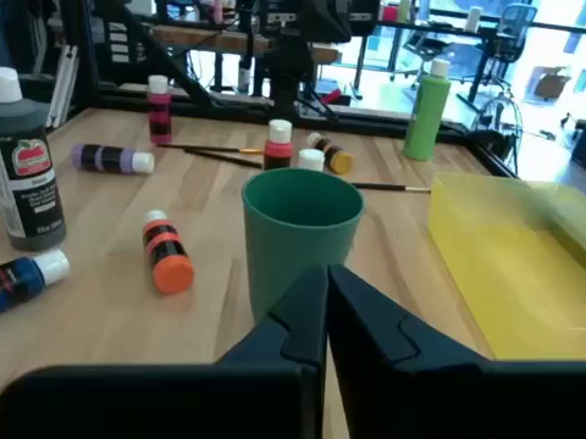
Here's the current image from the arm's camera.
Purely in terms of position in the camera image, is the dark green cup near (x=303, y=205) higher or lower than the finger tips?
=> higher
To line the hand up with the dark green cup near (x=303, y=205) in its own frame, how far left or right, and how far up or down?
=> 0.2 in left / 2.0 in down
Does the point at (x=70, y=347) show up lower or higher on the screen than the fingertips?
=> lower
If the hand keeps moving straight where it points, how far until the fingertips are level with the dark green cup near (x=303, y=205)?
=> 8.4 in
